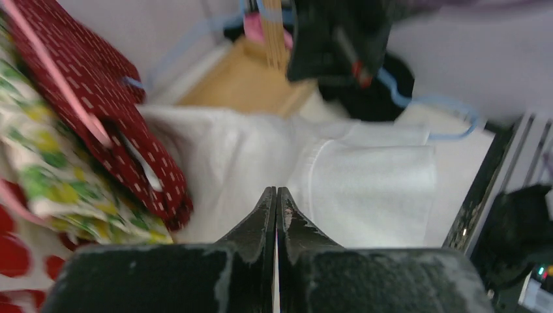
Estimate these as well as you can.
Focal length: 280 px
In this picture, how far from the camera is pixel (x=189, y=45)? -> 72.8 centimetres
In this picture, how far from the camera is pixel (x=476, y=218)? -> 48.4 centimetres
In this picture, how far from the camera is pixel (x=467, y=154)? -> 55.1 centimetres
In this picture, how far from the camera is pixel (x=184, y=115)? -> 29.4 centimetres
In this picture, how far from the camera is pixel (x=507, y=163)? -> 53.0 centimetres
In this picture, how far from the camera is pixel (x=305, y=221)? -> 9.7 centimetres
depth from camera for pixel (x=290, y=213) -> 10.4 centimetres
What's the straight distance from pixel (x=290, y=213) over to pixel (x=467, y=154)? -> 57.7 centimetres
